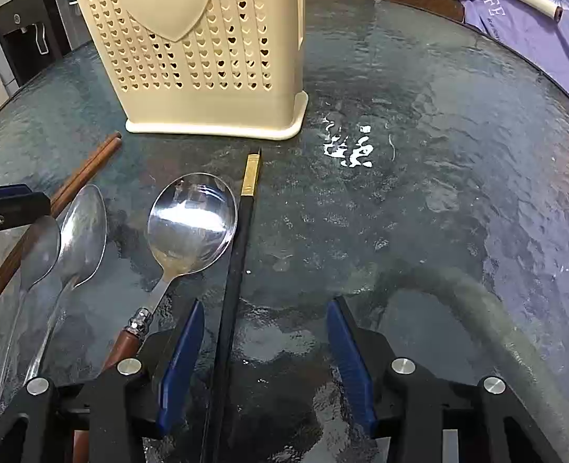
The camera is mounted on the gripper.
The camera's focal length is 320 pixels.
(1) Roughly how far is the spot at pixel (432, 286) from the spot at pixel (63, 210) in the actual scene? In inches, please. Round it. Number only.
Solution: 9
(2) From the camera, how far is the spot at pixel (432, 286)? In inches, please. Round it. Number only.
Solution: 5
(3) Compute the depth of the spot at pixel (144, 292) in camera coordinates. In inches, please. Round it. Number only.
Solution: 6
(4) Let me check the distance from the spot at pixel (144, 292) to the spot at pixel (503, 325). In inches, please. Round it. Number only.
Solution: 7
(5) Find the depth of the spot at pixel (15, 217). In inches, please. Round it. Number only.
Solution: 5
